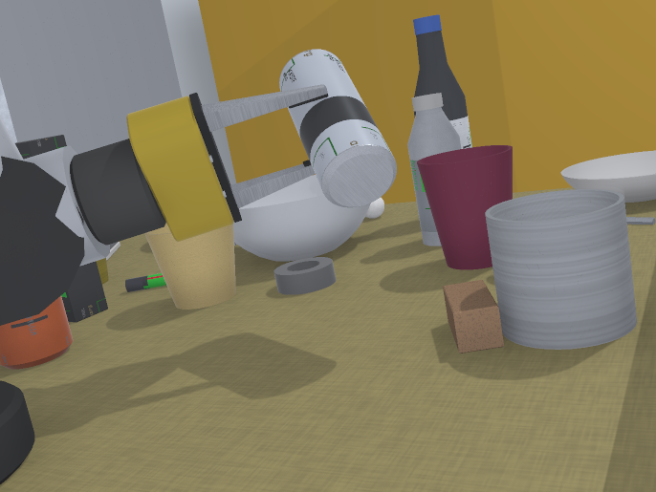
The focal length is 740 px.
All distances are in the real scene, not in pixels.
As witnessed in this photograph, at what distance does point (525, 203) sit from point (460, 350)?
11.6 cm

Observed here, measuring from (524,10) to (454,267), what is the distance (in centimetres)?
70.6

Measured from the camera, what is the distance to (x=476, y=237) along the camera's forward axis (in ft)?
2.093

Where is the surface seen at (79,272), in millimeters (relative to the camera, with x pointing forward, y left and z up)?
(724, 241, -26)

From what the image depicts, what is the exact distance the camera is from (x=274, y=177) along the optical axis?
0.554 m

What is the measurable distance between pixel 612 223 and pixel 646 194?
35.4cm

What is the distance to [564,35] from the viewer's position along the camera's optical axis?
118.4 cm

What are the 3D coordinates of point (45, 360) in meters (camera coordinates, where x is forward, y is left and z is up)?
(0.613, 0.232, -0.094)

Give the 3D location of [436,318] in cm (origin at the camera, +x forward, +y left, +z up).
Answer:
(54.6, -8.0, -5.4)

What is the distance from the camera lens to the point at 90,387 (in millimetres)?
540

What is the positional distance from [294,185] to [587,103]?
56.5 centimetres

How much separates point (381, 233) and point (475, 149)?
7.92 inches

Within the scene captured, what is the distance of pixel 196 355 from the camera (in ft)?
1.850

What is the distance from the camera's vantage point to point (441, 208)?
64.4cm

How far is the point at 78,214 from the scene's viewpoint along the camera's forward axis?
0.491 m

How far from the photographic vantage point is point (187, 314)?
0.677 metres

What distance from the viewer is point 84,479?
404mm

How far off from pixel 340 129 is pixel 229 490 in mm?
241
